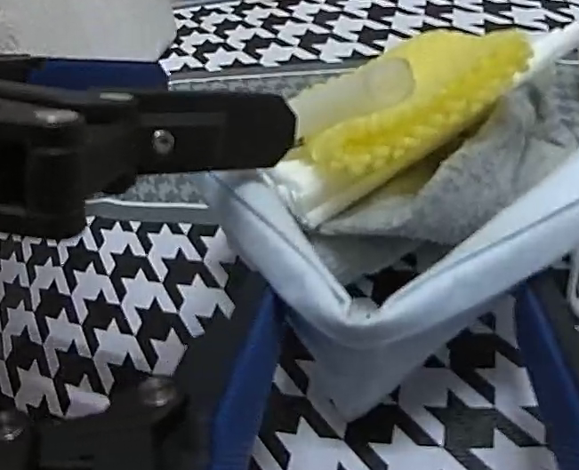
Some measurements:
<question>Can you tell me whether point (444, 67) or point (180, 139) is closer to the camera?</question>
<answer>point (180, 139)</answer>
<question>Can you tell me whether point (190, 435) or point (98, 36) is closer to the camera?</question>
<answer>point (190, 435)</answer>
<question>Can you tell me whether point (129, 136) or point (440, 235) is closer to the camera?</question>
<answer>point (129, 136)</answer>
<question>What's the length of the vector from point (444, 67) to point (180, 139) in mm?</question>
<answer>~80 mm</answer>
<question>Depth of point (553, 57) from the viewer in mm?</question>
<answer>~137 mm</answer>
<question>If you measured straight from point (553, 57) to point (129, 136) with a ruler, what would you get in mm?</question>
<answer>~117 mm</answer>
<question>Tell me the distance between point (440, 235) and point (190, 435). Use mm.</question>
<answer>~89 mm</answer>
